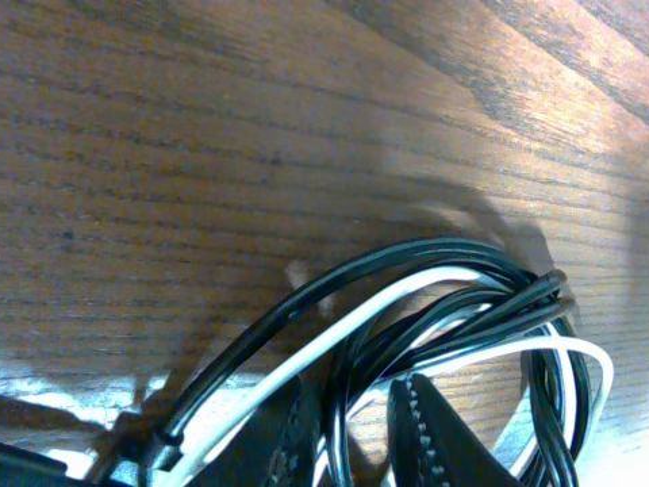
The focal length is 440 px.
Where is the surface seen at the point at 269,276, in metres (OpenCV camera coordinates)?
(-0.012, 0.007, 0.096)

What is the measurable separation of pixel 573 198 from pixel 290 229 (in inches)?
3.48

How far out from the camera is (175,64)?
7.6cm

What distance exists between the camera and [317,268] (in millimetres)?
99

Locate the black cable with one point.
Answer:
(367, 271)

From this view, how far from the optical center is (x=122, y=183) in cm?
7.9

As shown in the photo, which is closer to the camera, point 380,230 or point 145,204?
point 145,204

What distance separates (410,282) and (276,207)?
0.04m

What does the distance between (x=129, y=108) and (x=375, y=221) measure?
0.178 feet

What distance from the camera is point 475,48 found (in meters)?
0.10

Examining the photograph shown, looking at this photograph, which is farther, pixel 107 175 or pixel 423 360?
pixel 423 360

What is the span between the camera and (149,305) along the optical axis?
0.09m

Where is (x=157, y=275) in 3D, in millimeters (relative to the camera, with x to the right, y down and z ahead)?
(-32, 6, 86)

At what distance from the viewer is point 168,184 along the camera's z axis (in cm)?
8.2

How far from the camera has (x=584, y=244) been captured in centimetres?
13.5

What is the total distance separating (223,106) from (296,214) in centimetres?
2.6

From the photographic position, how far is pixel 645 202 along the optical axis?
0.14m

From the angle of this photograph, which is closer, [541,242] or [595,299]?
[541,242]

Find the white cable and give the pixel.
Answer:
(386,300)
